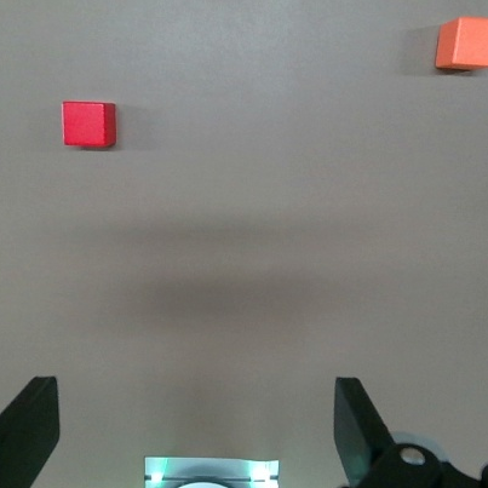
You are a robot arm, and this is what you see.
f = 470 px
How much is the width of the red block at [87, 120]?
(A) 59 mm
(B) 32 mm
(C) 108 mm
A

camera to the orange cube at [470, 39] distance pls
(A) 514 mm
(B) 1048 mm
A

